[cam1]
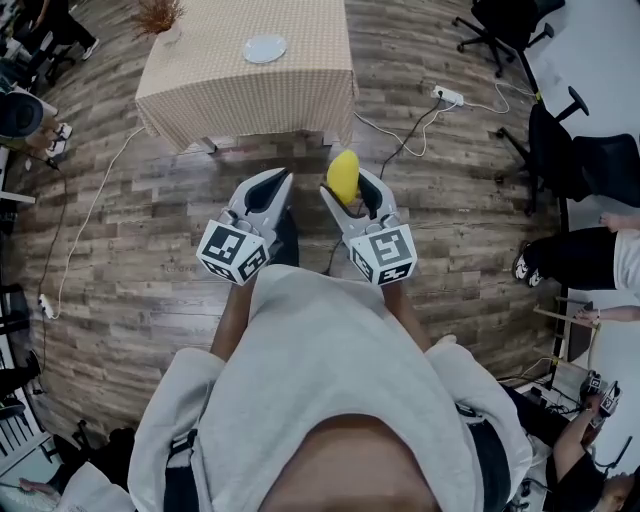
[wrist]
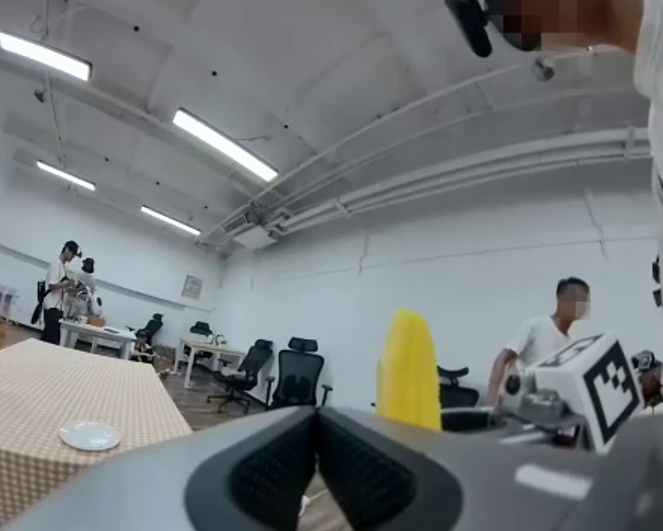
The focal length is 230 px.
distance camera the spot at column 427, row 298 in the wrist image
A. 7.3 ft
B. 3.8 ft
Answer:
A
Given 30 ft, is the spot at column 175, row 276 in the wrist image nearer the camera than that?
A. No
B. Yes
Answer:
B
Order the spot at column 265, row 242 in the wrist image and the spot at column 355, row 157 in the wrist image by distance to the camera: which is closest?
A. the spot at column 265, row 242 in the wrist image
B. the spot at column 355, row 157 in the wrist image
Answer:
B
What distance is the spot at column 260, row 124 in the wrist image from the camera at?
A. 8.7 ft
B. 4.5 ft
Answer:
A
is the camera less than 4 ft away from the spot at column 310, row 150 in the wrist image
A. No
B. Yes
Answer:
A
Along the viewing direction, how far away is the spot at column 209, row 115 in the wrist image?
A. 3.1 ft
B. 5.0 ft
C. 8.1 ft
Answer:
C
